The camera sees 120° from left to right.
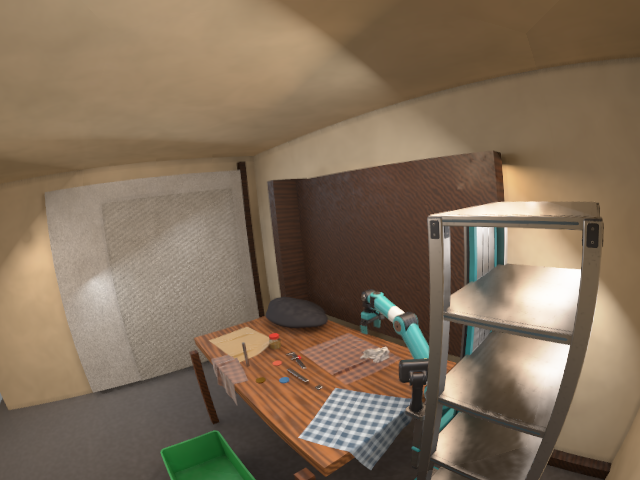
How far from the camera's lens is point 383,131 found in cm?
202.1

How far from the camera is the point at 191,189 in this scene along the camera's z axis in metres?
3.018

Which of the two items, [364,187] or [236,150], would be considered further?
[236,150]

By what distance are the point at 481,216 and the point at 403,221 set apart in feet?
4.162

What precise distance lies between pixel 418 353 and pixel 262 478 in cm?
139.7

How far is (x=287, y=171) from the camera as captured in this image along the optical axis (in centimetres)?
303.1

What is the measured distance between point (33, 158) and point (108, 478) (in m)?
2.413

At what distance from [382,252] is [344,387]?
93.0 cm

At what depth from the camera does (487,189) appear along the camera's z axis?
1.366 meters

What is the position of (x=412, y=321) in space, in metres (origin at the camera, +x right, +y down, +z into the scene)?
(0.410, 0.361, 1.276)

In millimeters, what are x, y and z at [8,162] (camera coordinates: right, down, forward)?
(-2301, -573, 1352)

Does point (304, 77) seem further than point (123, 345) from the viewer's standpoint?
No

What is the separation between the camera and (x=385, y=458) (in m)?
1.660

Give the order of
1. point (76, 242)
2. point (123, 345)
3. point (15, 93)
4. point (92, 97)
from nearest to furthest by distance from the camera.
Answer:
point (15, 93), point (92, 97), point (76, 242), point (123, 345)

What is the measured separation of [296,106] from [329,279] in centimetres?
138.1

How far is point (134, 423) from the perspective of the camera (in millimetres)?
2019

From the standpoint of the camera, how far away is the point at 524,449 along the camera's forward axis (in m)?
0.652

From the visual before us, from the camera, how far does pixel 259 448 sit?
1855 mm

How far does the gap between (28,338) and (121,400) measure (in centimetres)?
119.4

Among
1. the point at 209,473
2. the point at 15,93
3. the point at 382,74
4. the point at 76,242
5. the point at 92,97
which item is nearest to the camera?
the point at 15,93

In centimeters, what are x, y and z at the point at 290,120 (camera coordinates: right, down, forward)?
(-21.9, -88.7, 214.0)

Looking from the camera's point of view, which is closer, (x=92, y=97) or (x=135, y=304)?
(x=92, y=97)

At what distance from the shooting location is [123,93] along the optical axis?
108.9cm
